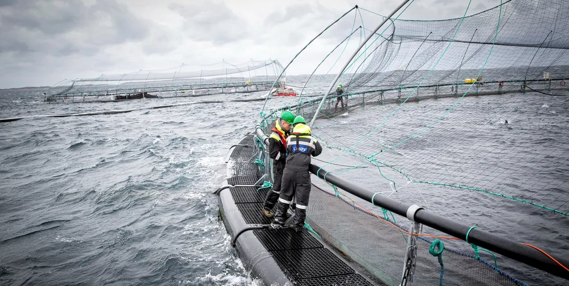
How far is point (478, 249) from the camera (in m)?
2.797
